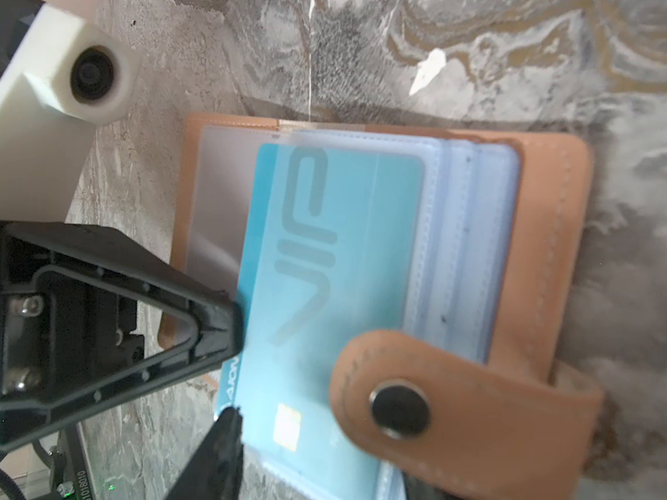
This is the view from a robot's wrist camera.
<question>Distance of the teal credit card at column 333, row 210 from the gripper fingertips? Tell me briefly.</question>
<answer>Looks like 5.0 centimeters.</answer>
